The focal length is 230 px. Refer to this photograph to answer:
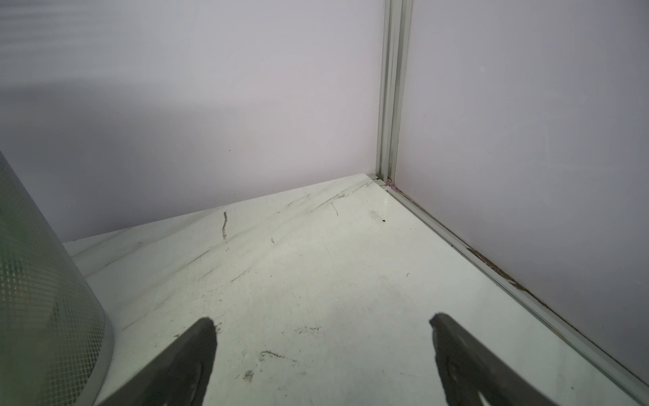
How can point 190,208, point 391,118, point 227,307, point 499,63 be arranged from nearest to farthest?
point 227,307 < point 499,63 < point 190,208 < point 391,118

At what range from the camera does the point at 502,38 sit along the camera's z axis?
254mm

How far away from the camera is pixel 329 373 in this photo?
0.184m

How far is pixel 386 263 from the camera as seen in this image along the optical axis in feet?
0.899

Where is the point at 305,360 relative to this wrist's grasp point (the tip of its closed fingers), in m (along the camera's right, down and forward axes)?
(-0.012, 0.079, 0.098)

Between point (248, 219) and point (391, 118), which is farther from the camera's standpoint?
point (391, 118)

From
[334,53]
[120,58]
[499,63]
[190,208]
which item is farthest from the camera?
[190,208]

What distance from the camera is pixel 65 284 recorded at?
0.175 metres

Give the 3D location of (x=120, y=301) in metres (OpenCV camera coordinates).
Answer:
(-0.221, 0.108, 0.251)

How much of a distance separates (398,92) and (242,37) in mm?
272

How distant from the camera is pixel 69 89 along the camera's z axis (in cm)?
29.2

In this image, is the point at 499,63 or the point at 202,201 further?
the point at 202,201

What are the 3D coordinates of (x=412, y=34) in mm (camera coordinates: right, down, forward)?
(149, -247, 370)

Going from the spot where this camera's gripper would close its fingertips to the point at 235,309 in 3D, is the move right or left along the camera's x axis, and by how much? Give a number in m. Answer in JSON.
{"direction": "left", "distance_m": 0.088}

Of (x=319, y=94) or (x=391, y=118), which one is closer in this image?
(x=319, y=94)

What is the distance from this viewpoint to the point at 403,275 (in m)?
0.258

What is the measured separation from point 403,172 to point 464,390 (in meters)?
0.426

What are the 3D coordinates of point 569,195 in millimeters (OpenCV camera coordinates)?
(249, -1, 228)

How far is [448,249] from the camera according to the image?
28.6 centimetres

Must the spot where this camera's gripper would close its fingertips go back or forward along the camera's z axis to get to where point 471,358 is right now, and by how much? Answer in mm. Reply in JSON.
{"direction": "back", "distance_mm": 26}

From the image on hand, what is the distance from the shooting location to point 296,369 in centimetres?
18.7

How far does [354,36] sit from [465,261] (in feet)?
1.167

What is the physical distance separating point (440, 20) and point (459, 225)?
0.284 meters

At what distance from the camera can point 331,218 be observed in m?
0.354

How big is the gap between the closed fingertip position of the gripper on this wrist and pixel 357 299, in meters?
0.156

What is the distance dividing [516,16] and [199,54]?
38.4 cm

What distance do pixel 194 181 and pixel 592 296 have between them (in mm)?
529
